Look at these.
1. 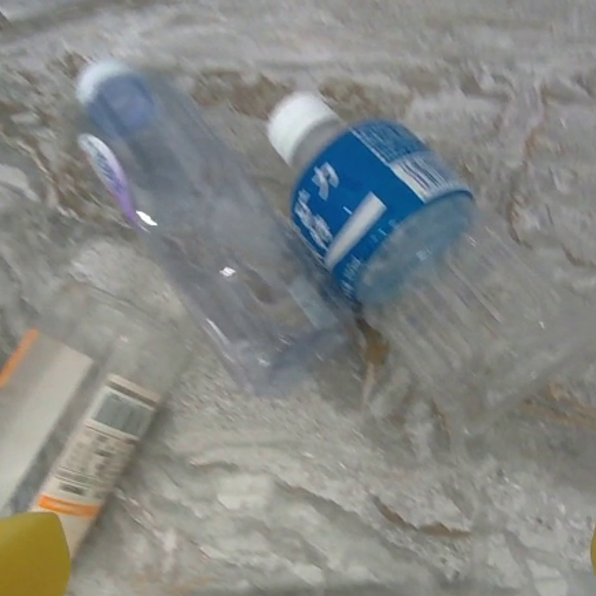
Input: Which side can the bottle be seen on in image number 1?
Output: right
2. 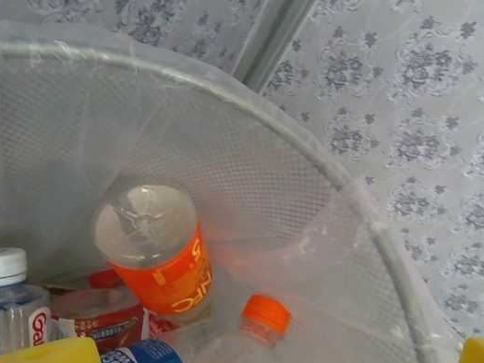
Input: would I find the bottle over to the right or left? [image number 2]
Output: left
